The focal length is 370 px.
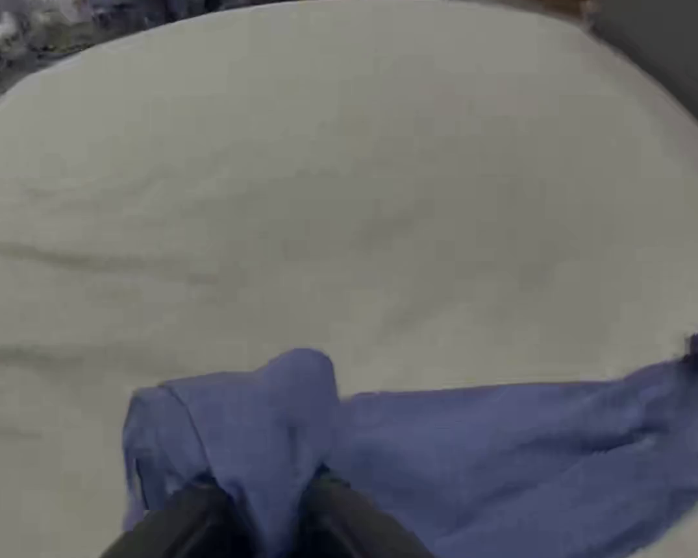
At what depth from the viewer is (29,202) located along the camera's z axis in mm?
373

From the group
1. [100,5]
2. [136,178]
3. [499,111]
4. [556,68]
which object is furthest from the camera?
[100,5]

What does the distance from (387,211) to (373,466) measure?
0.255 m

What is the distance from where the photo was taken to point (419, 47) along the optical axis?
0.684 metres

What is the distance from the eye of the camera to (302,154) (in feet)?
1.384

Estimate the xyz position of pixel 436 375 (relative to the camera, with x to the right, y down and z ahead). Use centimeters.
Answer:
(6.7, 7.0, 26.6)

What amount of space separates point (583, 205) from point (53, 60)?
4.098m

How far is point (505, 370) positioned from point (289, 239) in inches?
8.58

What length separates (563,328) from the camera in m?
0.298

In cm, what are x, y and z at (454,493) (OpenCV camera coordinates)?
(5.9, 10.7, 16.6)

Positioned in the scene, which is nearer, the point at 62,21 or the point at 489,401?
the point at 489,401

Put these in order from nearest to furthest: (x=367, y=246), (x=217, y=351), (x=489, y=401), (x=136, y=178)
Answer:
(x=489, y=401), (x=217, y=351), (x=367, y=246), (x=136, y=178)

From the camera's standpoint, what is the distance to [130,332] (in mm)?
267

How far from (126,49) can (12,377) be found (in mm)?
983

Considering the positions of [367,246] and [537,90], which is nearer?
[367,246]

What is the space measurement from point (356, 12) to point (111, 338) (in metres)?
1.036

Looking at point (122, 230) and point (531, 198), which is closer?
point (122, 230)

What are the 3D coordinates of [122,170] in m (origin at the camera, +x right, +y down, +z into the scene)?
(-0.287, -0.148, 0.405)

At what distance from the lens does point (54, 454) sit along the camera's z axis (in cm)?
19.5

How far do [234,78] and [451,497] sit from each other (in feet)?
2.173

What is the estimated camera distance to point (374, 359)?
27.0 centimetres

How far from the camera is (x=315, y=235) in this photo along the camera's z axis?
342mm

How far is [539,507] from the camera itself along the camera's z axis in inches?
6.53
